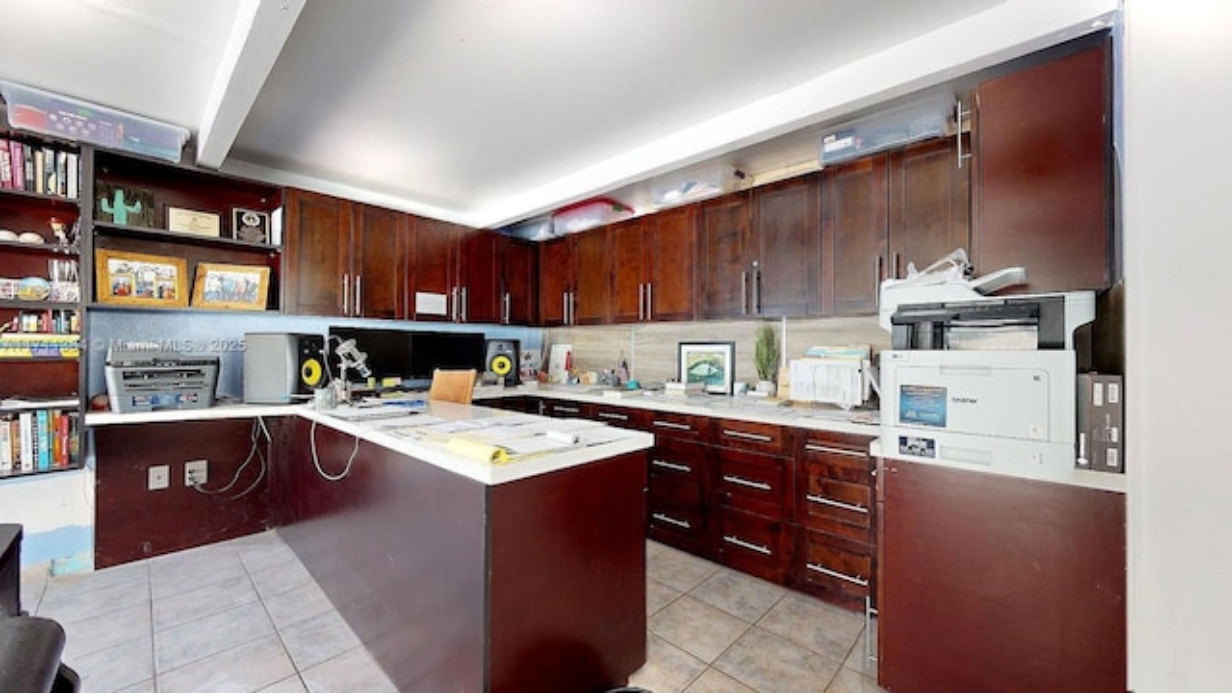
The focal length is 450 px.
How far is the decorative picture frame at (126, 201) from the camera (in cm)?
266.0
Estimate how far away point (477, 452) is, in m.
1.25
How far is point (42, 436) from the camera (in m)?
2.29
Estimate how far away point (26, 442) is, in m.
2.26
